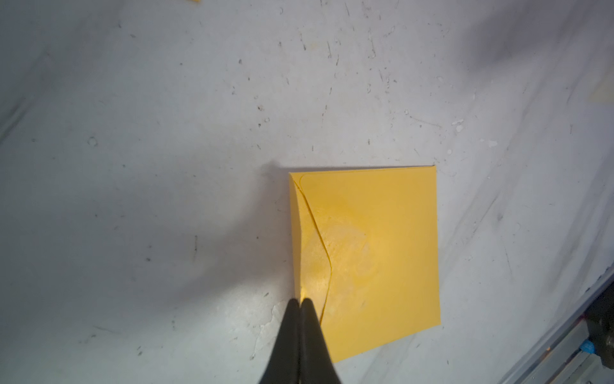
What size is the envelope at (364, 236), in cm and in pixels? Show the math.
Actual size ≈ 11.3 cm
Opposite edges: (362, 169), (370, 349)
Apparent size = √((370 − 362)² + (349 − 169)²) = 180 px
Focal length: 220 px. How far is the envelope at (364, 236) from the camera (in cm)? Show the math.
Depth = focal length × actual size ÷ apparent size = 220 × 11.3 ÷ 180 = 13.8 cm
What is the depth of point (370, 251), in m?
0.139
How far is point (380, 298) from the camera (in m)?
0.144
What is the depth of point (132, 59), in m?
0.104
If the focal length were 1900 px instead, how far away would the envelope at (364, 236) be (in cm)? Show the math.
Depth = focal length × actual size ÷ apparent size = 1900 × 11.3 ÷ 180 = 119.3 cm
